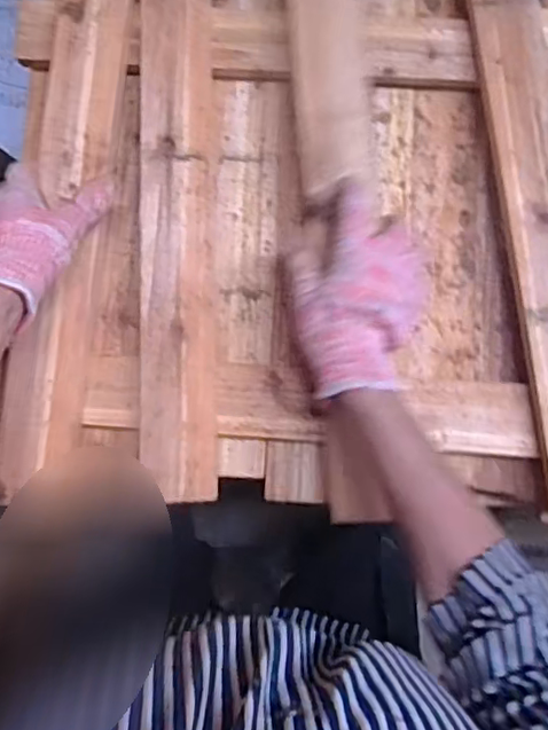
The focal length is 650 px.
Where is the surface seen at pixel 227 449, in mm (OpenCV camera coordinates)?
(-39, 70, 608)

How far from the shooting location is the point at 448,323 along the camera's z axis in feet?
1.993

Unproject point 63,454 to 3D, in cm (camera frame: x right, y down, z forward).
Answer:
(-17.4, 6.9, 57.6)

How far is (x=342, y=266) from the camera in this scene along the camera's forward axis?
50.1cm

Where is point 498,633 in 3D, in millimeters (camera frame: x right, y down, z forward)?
(129, 148, 386)

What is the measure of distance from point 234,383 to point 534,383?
10.52 inches

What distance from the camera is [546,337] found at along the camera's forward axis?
0.565 metres

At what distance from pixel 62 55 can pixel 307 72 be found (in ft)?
0.750

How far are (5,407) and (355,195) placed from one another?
0.349 meters

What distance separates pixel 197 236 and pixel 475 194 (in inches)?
10.75

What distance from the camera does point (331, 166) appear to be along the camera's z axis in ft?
1.786

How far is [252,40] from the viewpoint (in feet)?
1.975

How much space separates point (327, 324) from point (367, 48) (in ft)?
0.987

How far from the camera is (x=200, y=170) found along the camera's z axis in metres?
0.573

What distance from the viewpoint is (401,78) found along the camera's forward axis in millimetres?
596

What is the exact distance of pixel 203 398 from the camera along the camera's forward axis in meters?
0.571

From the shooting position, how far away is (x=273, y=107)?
24.07 inches
